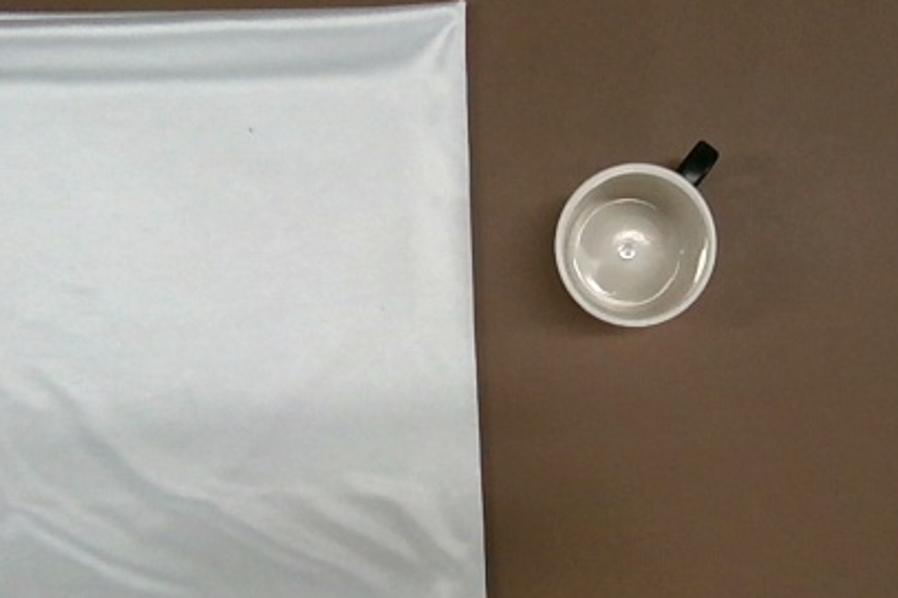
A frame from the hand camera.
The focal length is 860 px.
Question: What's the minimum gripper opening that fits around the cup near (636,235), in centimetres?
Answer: Around 10.3 cm.

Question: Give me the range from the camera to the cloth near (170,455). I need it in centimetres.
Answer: Around 60.9 cm.

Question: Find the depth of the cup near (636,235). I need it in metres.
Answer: Around 0.585 m.

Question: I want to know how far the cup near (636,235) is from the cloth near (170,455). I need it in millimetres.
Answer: Around 366 mm.

